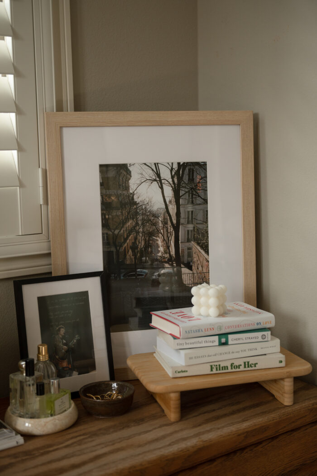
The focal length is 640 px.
How wide does the framed photograph of street near column 152, row 210 measure, in centimeters? Roughly is fine. Roughly 41 centimeters
How wide does the perfume bottle near column 23, row 390 measure, in centimeters? Roughly is fine. Roughly 4 centimeters
I'm curious how long the hardcover book near column 220, row 364 is. [centimeters] Roughly is fine. Roughly 21 centimeters
The wooden riser stand length, in centimeters? Roughly is fine. Roughly 30 centimeters
Depth to the perfume bottle near column 23, row 390, please. [centimeters] Roughly is fine. Roughly 105 centimeters
